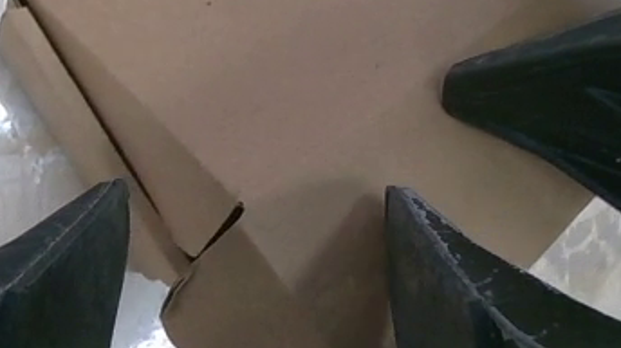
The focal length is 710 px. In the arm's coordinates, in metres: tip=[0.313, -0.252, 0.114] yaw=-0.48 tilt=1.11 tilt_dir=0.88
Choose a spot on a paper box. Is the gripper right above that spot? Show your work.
Paper box: pixel (300, 42)
Spot straight below the gripper: (254, 199)
Error right in the picture: about 0.017 m
Error up in the picture: about 0.041 m
Picture right, in the arm's axes = (cos(yaw), sin(yaw)) = (cos(-0.48), sin(-0.48)) = (0.887, -0.462)
Picture up, in the arm's axes = (-sin(yaw), cos(yaw)) = (0.462, 0.887)
Move = error right * picture right + error up * picture up = 0.017 * (0.887, -0.462) + 0.041 * (0.462, 0.887) = (0.034, 0.029) m
New position = tip + move = (0.313, -0.252) + (0.034, 0.029) = (0.347, -0.223) m
Length of the move = sqrt(0.034^2 + 0.029^2) = 0.045 m
Lined up (within 0.02 m)? 0.045 >= 0.02, so no
